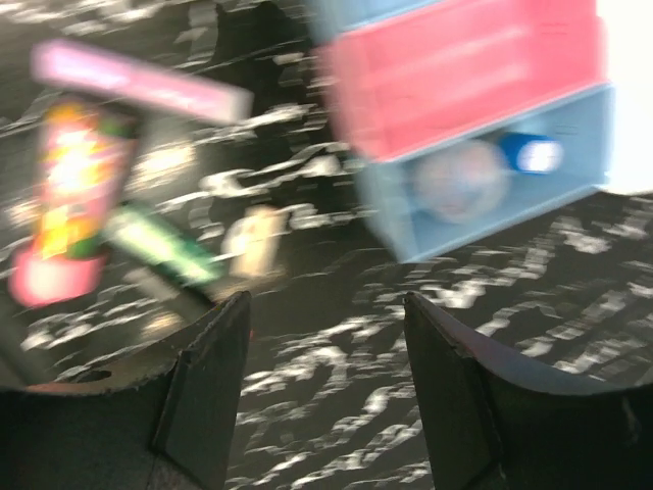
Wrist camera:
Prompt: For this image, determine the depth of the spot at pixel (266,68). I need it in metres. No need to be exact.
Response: 0.27 m

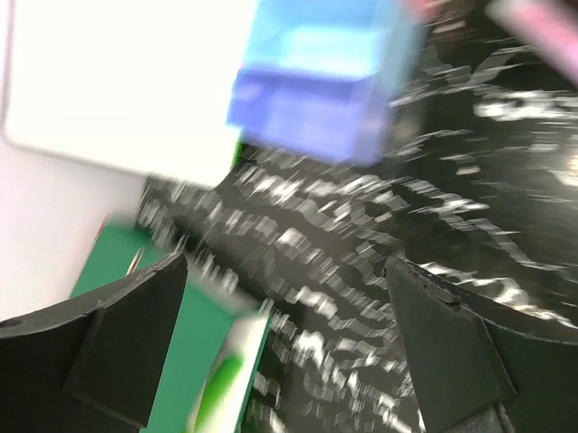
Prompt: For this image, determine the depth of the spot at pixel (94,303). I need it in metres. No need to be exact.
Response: 0.09 m

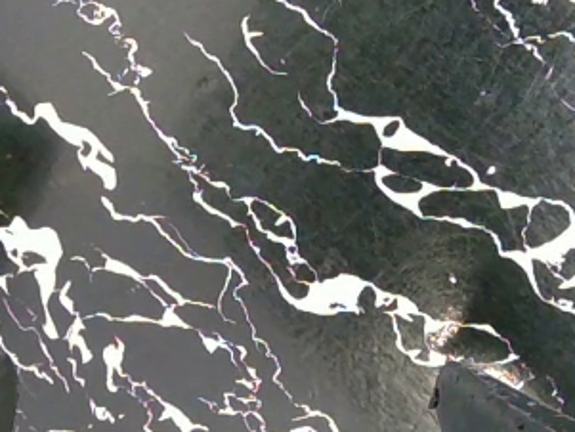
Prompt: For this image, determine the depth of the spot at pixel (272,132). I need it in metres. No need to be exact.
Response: 0.29 m

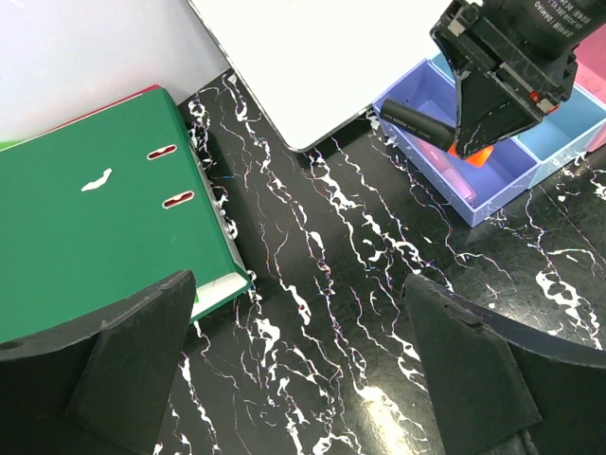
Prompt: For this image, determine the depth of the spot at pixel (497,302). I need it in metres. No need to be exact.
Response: 0.38 m

